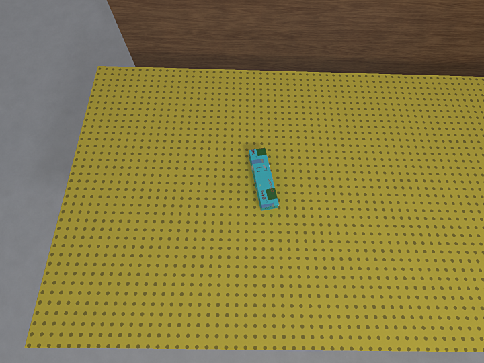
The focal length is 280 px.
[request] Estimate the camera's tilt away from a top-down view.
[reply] 22°
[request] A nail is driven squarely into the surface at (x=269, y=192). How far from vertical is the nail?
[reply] 0°
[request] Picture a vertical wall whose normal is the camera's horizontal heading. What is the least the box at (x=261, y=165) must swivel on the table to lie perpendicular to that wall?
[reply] 14°
